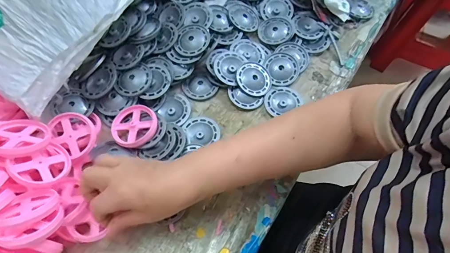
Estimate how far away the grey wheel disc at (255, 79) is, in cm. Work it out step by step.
Edges: (235, 78), (271, 79)
Actual size ≈ 5.4 cm
Size in the image = sqrt((271 - 235)^2 + (79 - 78)^2) = 36 px
Focal length ≈ 290 px
Depth = focal length * actual size / size in the image = 290 * 5.4 / 36 = 43.5 cm
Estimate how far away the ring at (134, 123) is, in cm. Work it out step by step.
Edges: (111, 126), (157, 126)
Actual size ≈ 6.6 cm
Size in the image = 157 - 111 = 46 px
Depth = focal length * actual size / size in the image = 290 * 6.6 / 46 = 41.6 cm
